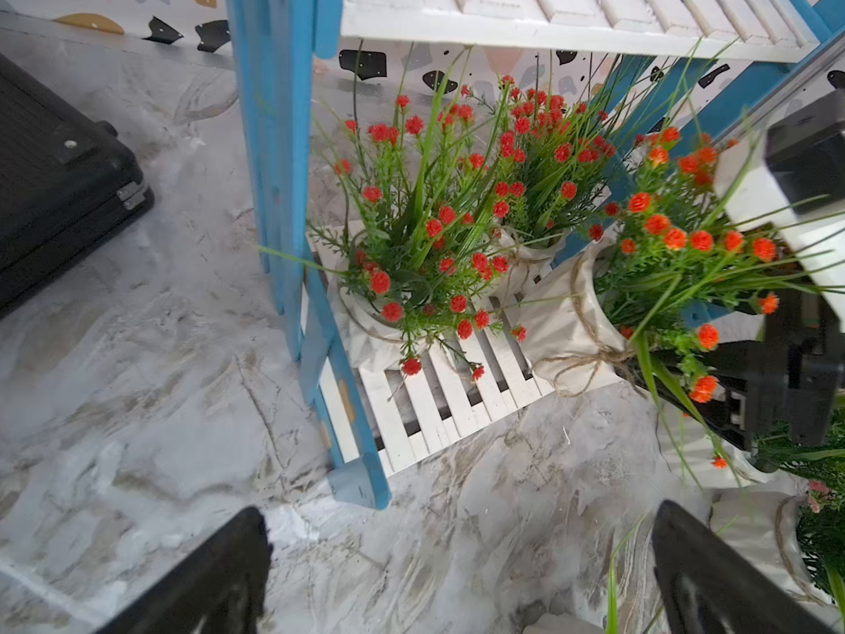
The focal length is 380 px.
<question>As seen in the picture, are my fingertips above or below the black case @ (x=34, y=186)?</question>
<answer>below</answer>
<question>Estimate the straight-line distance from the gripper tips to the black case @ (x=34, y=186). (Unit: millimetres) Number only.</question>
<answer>320</answer>
